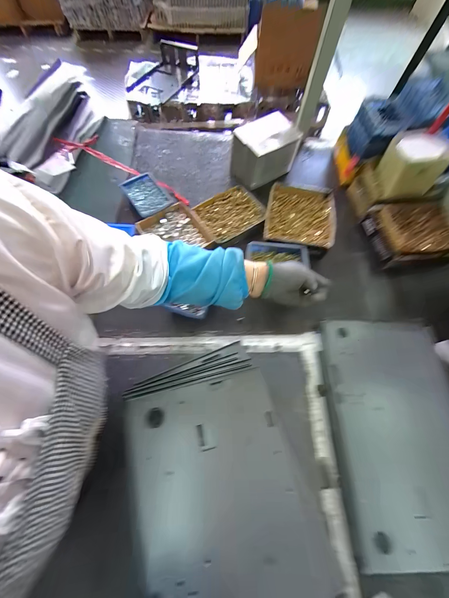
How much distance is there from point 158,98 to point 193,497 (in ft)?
5.369

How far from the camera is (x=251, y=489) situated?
1.475ft

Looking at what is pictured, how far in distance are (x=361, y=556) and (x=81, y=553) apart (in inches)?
18.59

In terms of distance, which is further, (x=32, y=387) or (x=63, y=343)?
(x=63, y=343)

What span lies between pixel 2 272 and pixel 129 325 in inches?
14.44

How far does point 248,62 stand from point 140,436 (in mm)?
1601

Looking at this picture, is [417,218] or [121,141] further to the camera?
[121,141]

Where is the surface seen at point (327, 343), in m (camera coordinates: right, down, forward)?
(0.235, 0.101, 0.509)

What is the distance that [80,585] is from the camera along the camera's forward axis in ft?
1.175

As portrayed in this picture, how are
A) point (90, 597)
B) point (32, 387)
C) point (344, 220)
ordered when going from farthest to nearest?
point (344, 220), point (90, 597), point (32, 387)

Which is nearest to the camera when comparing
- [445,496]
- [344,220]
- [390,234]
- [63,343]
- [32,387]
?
[32,387]

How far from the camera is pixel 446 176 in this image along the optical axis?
62.9 cm

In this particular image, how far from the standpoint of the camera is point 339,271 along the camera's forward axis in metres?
0.631

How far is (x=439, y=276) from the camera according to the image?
2.229ft

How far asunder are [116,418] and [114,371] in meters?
0.118

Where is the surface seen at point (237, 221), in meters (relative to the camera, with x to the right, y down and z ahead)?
(0.035, -0.206, 0.597)

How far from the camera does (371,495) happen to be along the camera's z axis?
0.400 metres

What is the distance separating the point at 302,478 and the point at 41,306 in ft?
1.711

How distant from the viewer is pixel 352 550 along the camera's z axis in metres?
0.370

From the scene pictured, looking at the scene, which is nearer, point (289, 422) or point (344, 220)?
point (289, 422)

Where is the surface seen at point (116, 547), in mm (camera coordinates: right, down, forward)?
(-191, 441, 395)

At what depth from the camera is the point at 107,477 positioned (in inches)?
18.13

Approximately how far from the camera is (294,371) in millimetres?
490
